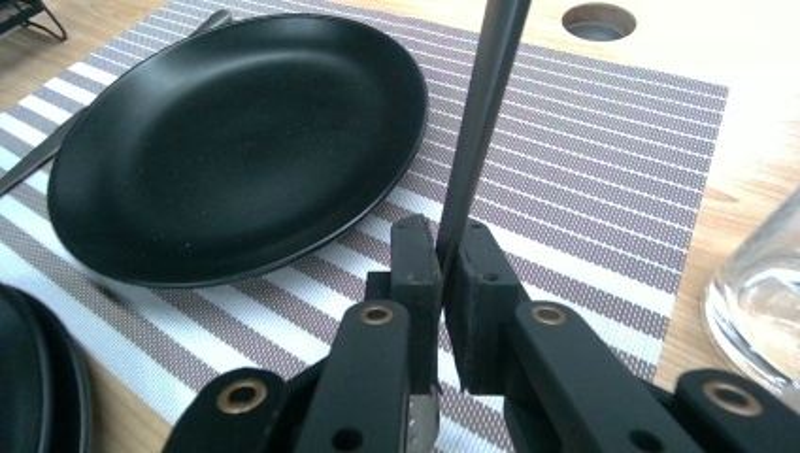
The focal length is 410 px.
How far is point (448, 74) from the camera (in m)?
0.28
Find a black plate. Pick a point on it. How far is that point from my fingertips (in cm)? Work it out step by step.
Where the fingertips would meet: at (431, 257), depth: about 11.2 cm
Black plate: at (242, 146), depth: about 24.6 cm
Ahead = object depth - fingertip depth = 24.6 - 11.2 = 13.4 cm
Right of the fingertips: about -10.3 cm
Down from the fingertips: about -5.7 cm
Straight-line distance = sqrt(ahead^2 + right^2 + down^2) = sqrt(13.4^2 + (-10.3)^2 + (-5.7)^2) = 17.8 cm
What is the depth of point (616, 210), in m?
0.20
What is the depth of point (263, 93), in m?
0.27
